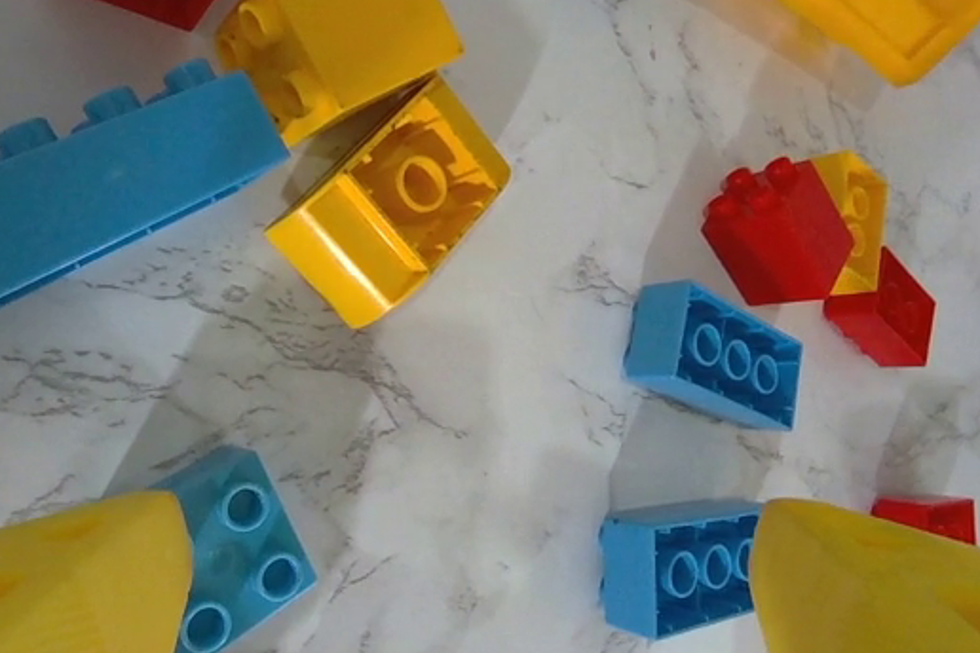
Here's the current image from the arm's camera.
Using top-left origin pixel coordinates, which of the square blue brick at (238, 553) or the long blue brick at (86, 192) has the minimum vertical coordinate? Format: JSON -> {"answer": "the long blue brick"}
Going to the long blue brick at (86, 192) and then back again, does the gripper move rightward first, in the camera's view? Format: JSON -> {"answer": "no"}
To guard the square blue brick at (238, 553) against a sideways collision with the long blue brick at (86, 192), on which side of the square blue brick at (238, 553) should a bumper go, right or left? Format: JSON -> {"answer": "left"}
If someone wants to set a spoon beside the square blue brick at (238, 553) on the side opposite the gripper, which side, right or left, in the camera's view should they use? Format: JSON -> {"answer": "left"}
